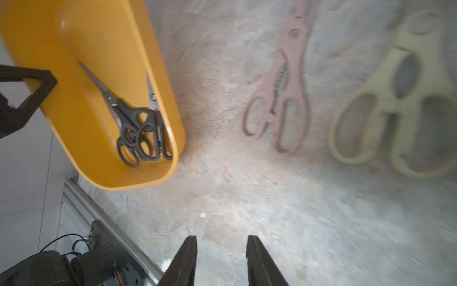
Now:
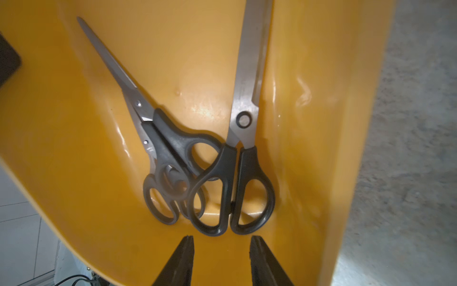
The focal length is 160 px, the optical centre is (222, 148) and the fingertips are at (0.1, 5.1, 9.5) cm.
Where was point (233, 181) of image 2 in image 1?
[157, 129]
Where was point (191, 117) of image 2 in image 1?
[135, 101]
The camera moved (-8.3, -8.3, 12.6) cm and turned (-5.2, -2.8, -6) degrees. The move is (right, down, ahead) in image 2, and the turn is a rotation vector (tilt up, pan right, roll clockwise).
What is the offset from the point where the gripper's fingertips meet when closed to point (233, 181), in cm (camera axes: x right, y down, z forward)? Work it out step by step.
Match in image 1: (157, 129)
Lens distortion: small
With the camera's turn undone = (157, 129) rotated by (5.2, 2.8, 6) degrees = (168, 108)
Parallax in y = 108 - 181 = -73 px
Pixels from centre = 108 - 148 = -40 px
Depth = (focal length * move down - pixels from centre * move ahead) / parallax = (160 * (-8.3) - (-40) * 12.6) / (-73) = (-1328 - (-504)) / (-73) = -824 / (-73) = 11.3 cm
Right of the camera = (x - centre x) * depth / focal length = (233 - 222) * 11.3 / 160 = 0.8 cm
Down from the camera = (y - centre y) * depth / focal length = (181 - 148) * 11.3 / 160 = 2.3 cm
Offset = (right, down, depth) - fingertips = (0.8, 2.3, 11.3) - (0.1, 5.1, 9.5) = (0.7, -2.8, 1.8) cm
If I closed now, would that point be between the fingertips? no
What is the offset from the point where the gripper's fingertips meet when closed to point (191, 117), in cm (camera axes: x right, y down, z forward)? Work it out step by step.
Match in image 1: (135, 101)
Lens distortion: small, but non-square pixels can throw off triangulation
Depth by eye ~ 11.3 cm
Right of the camera = (x - centre x) * depth / focal length = (191 - 222) * 11.3 / 160 = -2.2 cm
Down from the camera = (y - centre y) * depth / focal length = (117 - 148) * 11.3 / 160 = -2.2 cm
Offset = (right, down, depth) - fingertips = (-2.2, -2.2, 11.3) - (0.1, 5.1, 9.5) = (-2.3, -7.3, 1.8) cm
If I closed now, would that point be between the fingertips? no
